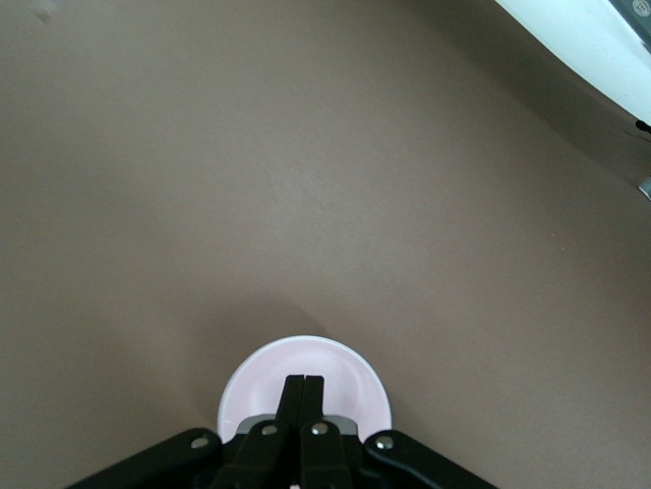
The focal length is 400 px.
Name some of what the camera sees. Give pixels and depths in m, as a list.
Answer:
- pink bowl (340, 372): 0.312 m

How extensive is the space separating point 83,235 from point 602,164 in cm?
44.6

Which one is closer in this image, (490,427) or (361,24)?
(490,427)

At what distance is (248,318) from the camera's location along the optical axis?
0.33 meters

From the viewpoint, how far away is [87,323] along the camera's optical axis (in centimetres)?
32.6

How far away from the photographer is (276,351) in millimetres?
294

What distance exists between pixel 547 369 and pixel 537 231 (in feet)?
0.37

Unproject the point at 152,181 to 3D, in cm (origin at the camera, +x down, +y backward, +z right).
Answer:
(-5.7, -33.5, -15.1)

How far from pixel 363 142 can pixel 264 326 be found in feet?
0.58

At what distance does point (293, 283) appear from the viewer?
12.92 inches

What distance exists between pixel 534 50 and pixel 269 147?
0.25 meters

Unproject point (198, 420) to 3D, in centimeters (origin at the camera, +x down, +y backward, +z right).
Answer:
(14.0, -32.0, -10.6)

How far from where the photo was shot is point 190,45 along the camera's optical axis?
34.4 centimetres

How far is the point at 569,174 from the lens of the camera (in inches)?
13.13

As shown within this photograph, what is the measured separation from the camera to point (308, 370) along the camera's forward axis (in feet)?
1.03

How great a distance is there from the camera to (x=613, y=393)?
0.32m
